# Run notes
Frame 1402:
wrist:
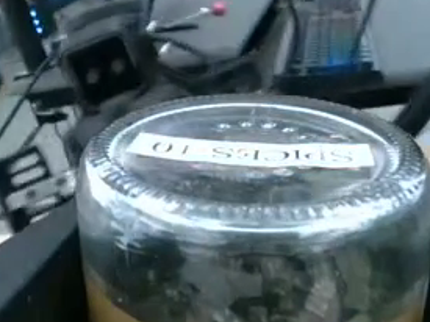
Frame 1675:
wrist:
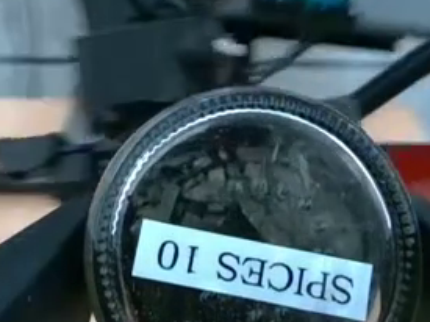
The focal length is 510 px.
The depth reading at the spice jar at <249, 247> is 0.085m.
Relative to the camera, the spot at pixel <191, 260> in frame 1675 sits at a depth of 0.083m.
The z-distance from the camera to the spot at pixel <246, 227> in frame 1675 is 0.086m.
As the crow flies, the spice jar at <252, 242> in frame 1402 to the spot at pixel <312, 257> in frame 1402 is 0.008m.
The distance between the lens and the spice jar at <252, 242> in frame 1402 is 0.066m.
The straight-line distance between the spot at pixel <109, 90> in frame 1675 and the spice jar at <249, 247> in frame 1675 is 0.134m.
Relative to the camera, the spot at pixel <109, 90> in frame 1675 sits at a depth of 0.203m.
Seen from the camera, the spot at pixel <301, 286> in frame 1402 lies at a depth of 0.068m.
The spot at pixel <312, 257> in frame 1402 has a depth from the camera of 0.067m.
